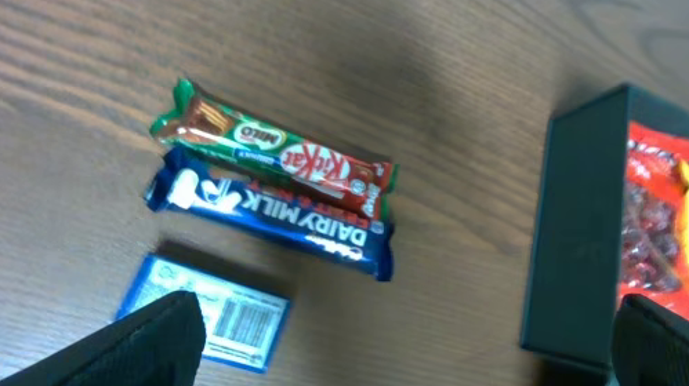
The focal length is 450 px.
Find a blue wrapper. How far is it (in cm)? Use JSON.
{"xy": [309, 226], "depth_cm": 25.6}
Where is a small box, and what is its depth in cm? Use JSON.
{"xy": [576, 243], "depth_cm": 29.1}
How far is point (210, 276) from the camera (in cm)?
22.6
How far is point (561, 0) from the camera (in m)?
0.410
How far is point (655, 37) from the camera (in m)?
0.450
